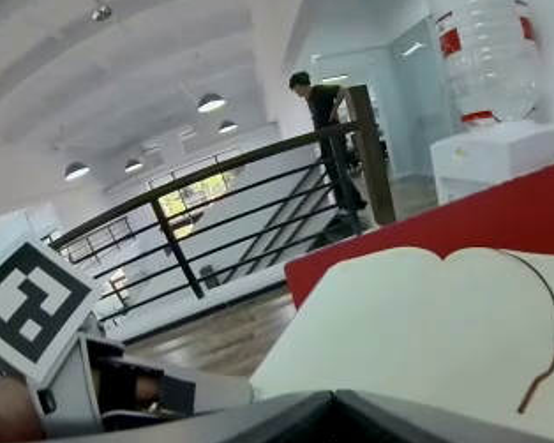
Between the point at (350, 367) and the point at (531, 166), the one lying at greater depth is the point at (531, 166).
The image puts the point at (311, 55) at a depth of four hundred twenty-six centimetres.
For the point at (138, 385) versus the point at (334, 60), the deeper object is the point at (334, 60).
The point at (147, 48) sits four hundred forty-one centimetres from the camera.
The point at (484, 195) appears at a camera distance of forty-one centimetres.
